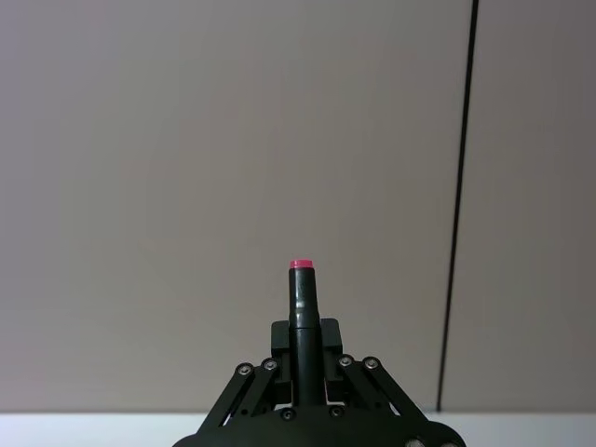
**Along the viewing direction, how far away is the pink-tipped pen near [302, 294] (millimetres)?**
167 millimeters

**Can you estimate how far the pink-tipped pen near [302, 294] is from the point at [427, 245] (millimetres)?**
170 millimeters

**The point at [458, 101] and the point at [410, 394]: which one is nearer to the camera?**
The point at [458, 101]

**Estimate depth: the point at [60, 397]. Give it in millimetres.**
416 millimeters

